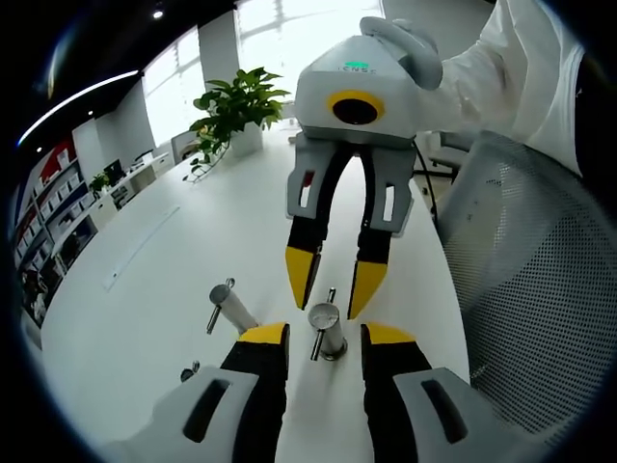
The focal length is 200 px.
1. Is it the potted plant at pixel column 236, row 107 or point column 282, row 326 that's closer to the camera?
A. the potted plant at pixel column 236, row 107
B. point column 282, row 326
B
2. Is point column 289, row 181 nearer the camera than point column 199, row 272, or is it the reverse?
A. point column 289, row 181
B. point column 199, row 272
A
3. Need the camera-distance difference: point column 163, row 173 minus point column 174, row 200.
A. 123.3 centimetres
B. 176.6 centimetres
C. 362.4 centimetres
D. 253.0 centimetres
B
